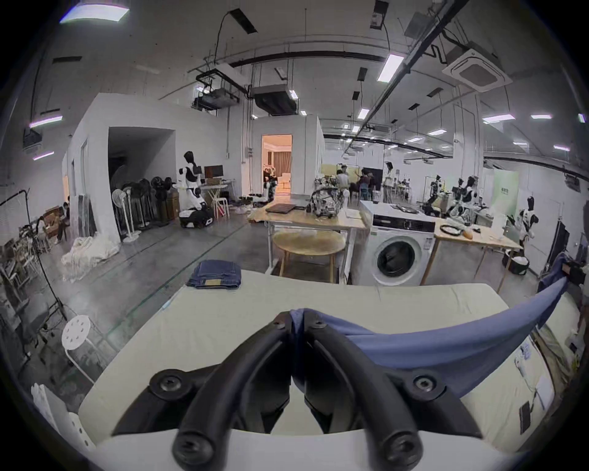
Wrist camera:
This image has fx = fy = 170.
Q: What's farther from the viewpoint: the point at (251, 117) or the point at (346, 274)?
A: It would be the point at (251, 117).
Q: What's farther from the viewpoint: the point at (425, 287) or the point at (288, 212)?
A: It would be the point at (288, 212).
Q: What's farther from the viewpoint: the point at (161, 132) or the point at (210, 110)?
A: It would be the point at (210, 110).
Q: Is distance camera to the point at (375, 261) smaller than 2 meters?
A: Yep
